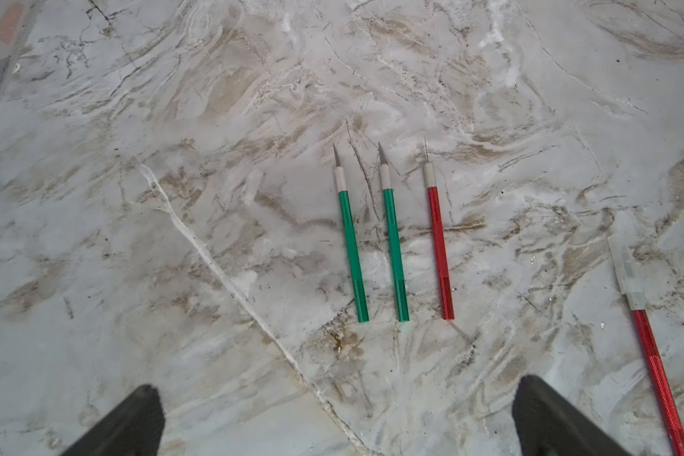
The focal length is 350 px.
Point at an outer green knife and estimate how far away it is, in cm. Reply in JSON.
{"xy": [339, 171], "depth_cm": 28.7}
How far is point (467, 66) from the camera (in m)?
0.32
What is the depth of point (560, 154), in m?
0.29
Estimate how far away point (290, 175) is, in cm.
29.3
